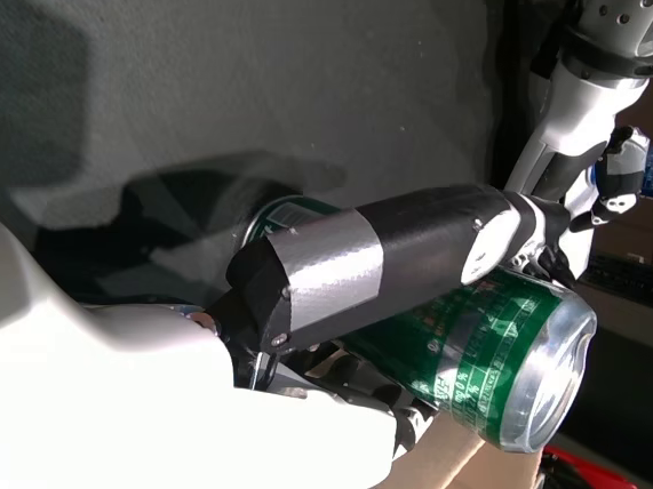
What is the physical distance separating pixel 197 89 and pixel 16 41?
0.054 metres

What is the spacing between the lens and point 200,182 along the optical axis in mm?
174

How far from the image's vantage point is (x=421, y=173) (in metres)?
0.272

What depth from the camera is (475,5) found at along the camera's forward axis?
261 millimetres

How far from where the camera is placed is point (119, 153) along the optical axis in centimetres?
15.1

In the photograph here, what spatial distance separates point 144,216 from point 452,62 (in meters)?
0.196

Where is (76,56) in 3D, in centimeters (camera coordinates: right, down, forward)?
(-7.4, -5.5, 13.4)

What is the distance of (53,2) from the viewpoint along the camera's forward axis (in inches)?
5.00

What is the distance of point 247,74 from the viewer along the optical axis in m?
0.174

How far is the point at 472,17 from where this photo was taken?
0.263 m

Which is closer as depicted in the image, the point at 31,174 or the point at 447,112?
the point at 31,174

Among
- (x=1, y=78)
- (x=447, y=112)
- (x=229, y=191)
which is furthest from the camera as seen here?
(x=447, y=112)

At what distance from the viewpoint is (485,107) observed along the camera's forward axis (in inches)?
11.90

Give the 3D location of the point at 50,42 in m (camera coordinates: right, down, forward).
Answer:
(-0.078, -0.057, 0.129)

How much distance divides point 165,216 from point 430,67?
168 millimetres

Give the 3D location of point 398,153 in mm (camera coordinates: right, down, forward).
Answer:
(40, -51, 251)

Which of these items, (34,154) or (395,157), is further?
(395,157)

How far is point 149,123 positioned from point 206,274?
6.4 centimetres

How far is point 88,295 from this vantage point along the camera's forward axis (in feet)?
0.516

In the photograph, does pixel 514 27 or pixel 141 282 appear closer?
pixel 141 282

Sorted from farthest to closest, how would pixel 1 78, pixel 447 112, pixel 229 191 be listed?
pixel 447 112 → pixel 229 191 → pixel 1 78

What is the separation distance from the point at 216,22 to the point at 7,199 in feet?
0.292

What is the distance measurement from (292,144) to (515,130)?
22.2cm
